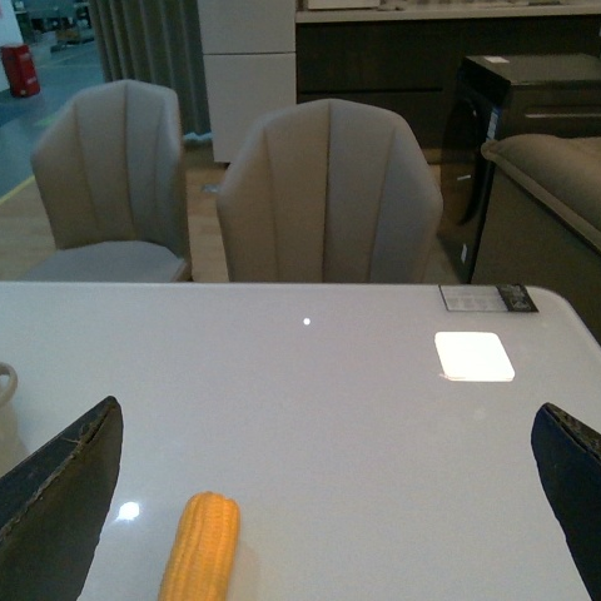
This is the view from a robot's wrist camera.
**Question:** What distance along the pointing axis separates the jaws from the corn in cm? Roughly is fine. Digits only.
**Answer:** 16

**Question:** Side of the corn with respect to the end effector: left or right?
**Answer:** left

